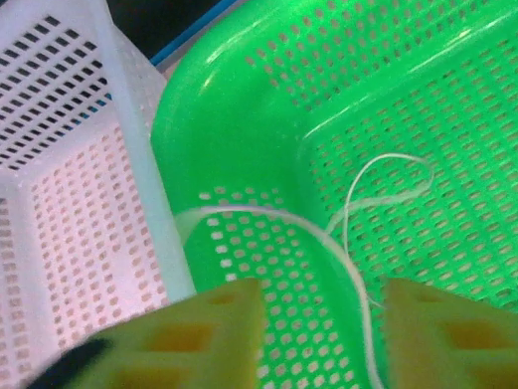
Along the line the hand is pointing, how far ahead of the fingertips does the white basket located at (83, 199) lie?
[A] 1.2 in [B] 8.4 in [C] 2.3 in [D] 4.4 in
[B]
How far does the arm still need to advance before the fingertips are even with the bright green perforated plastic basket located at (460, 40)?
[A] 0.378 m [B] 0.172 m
[B]
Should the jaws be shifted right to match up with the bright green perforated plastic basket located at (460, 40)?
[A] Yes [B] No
[A]
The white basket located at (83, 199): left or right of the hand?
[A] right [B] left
[B]
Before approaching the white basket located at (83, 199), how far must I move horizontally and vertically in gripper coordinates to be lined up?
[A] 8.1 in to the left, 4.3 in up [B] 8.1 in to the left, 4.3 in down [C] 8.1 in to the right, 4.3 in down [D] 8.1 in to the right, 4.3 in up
[B]
